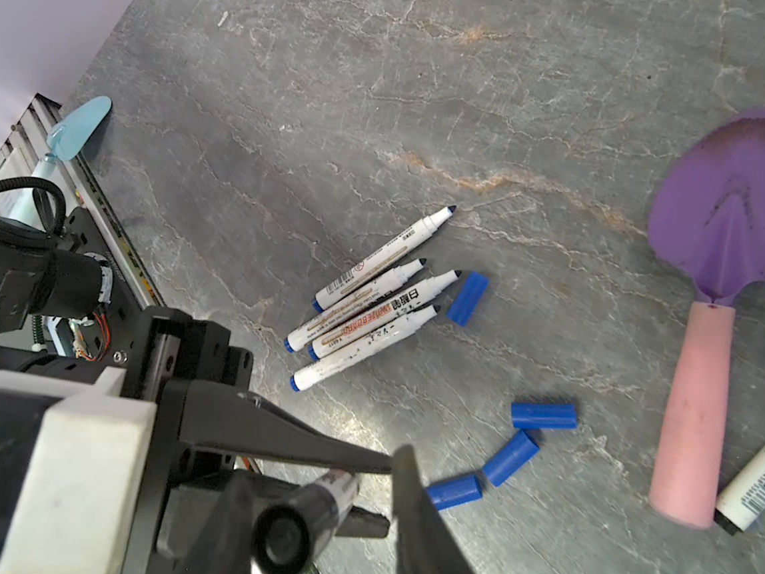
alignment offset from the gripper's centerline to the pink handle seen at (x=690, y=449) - right by 179 millimeters, down by 91 millimeters
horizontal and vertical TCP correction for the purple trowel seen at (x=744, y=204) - right by 214 millimeters, up by 4 millimeters
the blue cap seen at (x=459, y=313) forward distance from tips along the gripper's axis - 183 millimeters
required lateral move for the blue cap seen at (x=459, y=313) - right
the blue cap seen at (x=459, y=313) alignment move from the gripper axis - right by 93 millimeters, down by 82 millimeters
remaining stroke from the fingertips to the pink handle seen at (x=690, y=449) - 88 millimeters
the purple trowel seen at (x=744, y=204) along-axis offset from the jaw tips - 147 millimeters
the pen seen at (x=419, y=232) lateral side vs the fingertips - right
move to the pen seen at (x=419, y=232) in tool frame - right by 72 millimeters, down by 47 millimeters, forward by 226 millimeters
